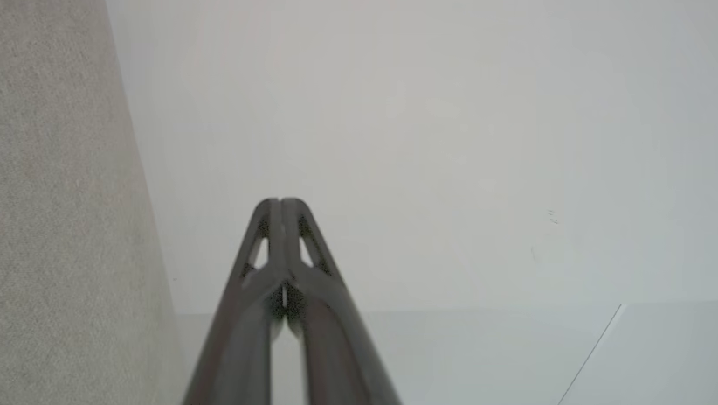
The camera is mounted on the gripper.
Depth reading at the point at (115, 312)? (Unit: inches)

It's roughly 12.4 inches from the lens.

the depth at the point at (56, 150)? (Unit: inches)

Roughly 8.9 inches from the viewpoint.

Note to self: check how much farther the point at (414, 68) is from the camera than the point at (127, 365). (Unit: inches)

Something like 7.9 inches.

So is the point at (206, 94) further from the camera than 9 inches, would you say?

yes

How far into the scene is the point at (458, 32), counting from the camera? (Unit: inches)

Approximately 20.5 inches.

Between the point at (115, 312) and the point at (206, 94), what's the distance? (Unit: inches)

12.4 inches

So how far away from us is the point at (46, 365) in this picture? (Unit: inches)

I'd estimate 8.9 inches.

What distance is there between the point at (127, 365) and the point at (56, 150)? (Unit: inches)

Just about 7.9 inches.

